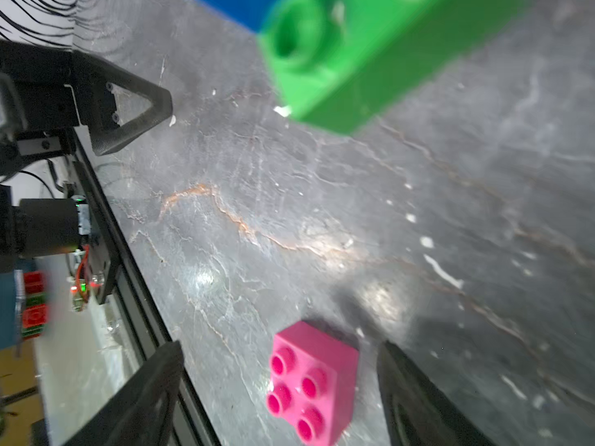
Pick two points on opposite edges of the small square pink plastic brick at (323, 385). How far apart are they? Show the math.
Real span ≈ 3.5 cm
Edges: (271, 380), (354, 388)
Span in pixels = √((354 - 271)² + (388 - 380)²) = 83 px
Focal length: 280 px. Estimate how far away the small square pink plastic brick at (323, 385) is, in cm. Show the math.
Distance = focal length × real span / span in pixels = 280 × 3.5 / 83 = 11.8 cm
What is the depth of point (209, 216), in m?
0.186
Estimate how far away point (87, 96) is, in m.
0.191
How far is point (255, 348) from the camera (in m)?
0.157
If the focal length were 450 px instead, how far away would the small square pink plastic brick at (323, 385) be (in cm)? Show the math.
Distance = focal length × real span / span in pixels = 450 × 3.5 / 83 = 19.0 cm
